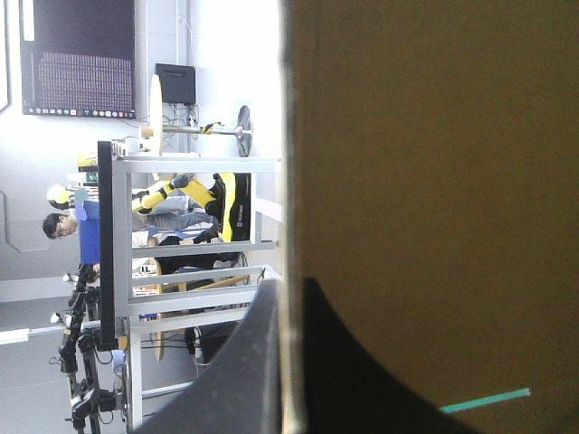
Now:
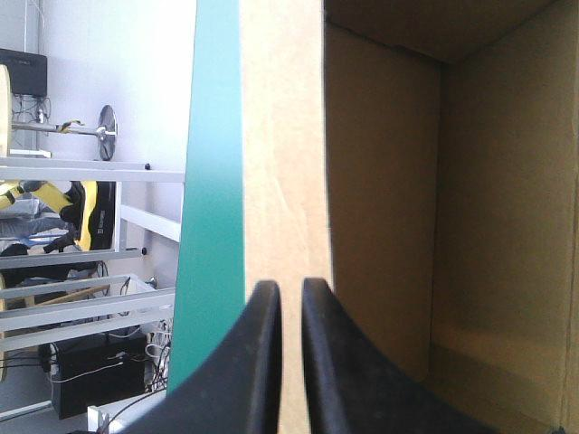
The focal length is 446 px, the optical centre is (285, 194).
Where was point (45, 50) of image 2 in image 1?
[193, 61]
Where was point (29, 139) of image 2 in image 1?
[182, 143]
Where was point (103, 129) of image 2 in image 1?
[241, 129]
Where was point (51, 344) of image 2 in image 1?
[195, 329]
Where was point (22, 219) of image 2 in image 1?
[175, 213]
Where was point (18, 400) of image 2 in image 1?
[172, 378]
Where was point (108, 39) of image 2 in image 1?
[244, 42]
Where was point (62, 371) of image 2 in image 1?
[205, 354]
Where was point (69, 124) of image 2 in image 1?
[211, 125]
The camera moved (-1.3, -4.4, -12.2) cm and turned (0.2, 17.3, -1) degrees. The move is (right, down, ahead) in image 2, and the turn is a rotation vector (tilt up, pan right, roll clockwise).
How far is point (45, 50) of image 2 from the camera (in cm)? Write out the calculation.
In image 1: (193, 61)
Lens distortion: small
Corrected for the turn = (193, 61) rotated by (-0.2, -17.3, 1) degrees = (41, 44)
Parallax in y = 44 − 50 = -6 px, too small to triangulate
Depth ≈ 560.6 cm
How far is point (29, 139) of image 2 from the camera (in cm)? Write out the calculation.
In image 1: (182, 143)
Lens distortion: small
Corrected for the turn = (182, 143) rotated by (-0.2, -17.3, 1) degrees = (26, 135)
Parallax in y = 135 − 139 = -4 px, too small to triangulate
Depth ≈ 522.5 cm
